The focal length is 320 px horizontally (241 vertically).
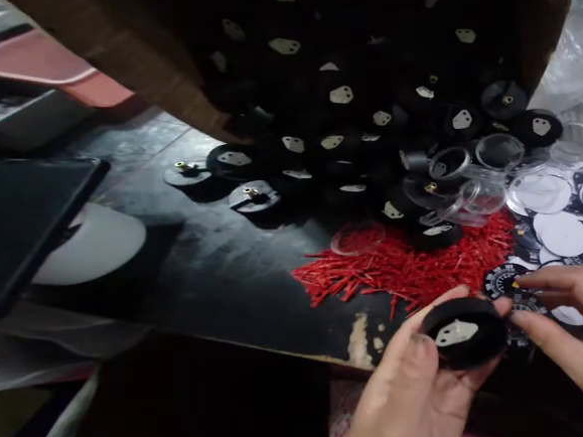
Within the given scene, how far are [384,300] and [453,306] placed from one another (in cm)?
11.2

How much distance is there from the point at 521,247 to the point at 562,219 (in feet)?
0.176

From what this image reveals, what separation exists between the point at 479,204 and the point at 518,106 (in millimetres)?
136

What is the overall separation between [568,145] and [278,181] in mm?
301

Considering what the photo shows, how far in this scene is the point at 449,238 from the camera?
0.261 meters

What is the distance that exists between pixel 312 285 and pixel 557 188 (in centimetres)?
24.7

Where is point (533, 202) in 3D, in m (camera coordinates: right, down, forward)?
(0.197, -0.015, 0.248)

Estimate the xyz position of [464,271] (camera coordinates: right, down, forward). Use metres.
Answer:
(0.125, 0.064, 0.253)

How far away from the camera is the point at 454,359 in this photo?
186 millimetres

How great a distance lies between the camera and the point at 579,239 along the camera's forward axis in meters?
0.218

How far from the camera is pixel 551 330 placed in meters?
0.154

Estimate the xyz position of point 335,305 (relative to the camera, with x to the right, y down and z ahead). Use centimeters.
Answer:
(3.2, 9.8, 30.7)

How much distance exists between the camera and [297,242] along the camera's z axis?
1.162 ft

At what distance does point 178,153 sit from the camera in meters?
0.481

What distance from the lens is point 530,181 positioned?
0.256 metres

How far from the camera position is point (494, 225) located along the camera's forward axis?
26.6cm

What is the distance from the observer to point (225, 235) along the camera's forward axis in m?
0.394
